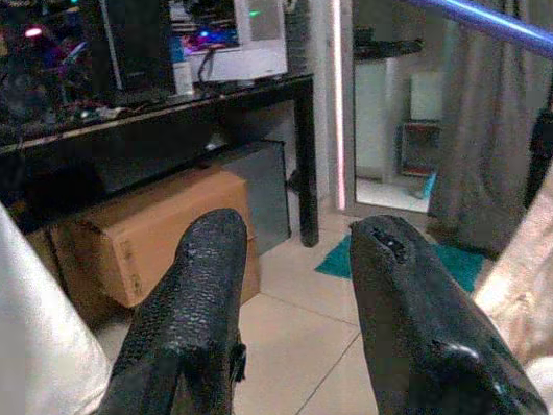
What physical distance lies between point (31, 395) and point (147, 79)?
738 mm

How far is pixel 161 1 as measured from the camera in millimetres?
972

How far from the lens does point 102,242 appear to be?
1041 millimetres

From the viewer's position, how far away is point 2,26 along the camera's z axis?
1056 mm

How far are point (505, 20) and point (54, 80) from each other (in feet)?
3.257

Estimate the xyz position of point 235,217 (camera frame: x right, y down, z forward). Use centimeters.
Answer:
(-0.9, 0.2, 9.7)

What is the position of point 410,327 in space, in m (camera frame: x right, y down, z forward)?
(0.020, 0.018, 0.063)

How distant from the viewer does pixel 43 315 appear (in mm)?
434

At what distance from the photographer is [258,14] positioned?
1.256 meters

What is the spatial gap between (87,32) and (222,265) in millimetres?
951

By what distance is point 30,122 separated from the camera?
34.85 inches

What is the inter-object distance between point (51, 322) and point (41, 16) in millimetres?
989

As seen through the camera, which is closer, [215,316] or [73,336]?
[215,316]

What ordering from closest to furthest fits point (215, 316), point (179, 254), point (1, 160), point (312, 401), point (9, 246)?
point (215, 316)
point (179, 254)
point (9, 246)
point (1, 160)
point (312, 401)

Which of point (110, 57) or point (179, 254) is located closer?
point (179, 254)

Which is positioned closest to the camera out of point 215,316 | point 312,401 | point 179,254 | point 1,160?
point 215,316

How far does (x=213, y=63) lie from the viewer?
4.317ft

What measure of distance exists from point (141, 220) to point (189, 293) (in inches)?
41.34

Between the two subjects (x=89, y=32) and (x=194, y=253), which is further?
(x=89, y=32)

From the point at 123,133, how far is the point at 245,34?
1.707ft

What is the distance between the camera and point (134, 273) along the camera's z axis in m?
1.057

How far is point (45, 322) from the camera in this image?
0.436 m

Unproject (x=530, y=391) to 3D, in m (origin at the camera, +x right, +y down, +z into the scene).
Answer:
(0.035, 0.025, 0.059)
